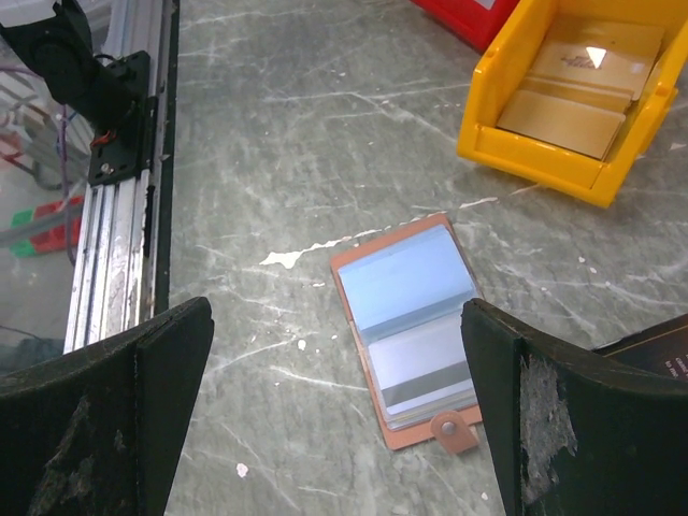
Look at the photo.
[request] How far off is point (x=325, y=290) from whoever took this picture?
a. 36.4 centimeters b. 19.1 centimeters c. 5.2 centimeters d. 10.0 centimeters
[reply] a.
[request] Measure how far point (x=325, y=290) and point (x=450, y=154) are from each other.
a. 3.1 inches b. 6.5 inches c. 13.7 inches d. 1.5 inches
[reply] b.
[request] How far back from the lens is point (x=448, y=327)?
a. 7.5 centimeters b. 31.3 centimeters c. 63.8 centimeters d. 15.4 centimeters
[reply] b.
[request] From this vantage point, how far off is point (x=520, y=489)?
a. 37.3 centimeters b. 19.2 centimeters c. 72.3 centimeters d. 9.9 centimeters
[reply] d.
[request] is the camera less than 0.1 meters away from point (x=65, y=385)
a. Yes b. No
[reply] a.
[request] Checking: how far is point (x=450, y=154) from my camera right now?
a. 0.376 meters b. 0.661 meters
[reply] a.
